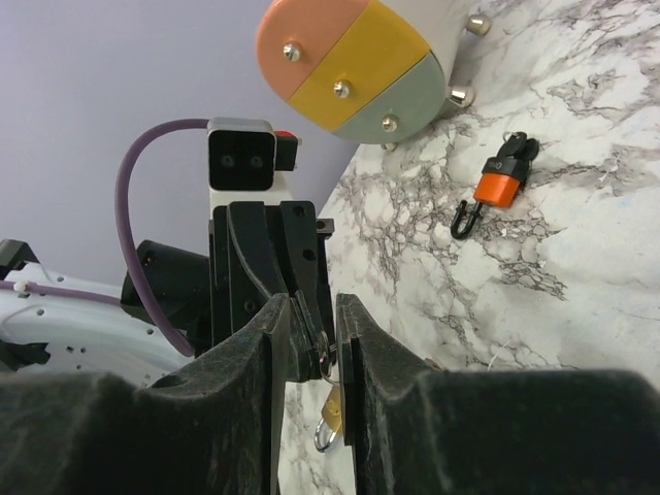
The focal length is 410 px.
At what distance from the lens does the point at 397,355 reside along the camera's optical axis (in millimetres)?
87

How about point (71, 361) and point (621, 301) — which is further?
point (71, 361)

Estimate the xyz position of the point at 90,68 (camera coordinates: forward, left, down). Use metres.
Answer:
(0.658, 0.396, -0.296)

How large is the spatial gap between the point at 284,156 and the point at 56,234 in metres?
0.661

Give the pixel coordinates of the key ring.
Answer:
(326,356)

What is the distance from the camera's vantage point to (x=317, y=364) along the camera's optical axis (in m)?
0.159

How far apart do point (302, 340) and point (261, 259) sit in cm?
6.5

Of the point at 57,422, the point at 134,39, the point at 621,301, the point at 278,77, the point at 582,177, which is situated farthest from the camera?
the point at 134,39

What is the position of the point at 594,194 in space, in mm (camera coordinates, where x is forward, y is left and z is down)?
(297, -194, -41)

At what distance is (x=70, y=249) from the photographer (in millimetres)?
749

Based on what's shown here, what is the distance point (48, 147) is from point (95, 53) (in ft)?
0.584

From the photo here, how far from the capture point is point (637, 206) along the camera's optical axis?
10.47 inches

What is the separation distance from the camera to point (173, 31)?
26.30 inches

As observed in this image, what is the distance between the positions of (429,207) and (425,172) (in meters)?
0.067

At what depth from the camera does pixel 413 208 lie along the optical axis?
19.99 inches

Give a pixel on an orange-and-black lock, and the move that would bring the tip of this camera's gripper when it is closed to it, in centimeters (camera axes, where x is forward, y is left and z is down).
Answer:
(498, 186), offset (21.2, -15.5, -7.5)

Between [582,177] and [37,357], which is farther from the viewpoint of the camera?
[37,357]

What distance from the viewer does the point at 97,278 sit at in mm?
779

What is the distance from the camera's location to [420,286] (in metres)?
0.430

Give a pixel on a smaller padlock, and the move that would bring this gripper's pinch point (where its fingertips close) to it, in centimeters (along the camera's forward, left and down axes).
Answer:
(331, 422), offset (28.5, -0.6, 16.7)
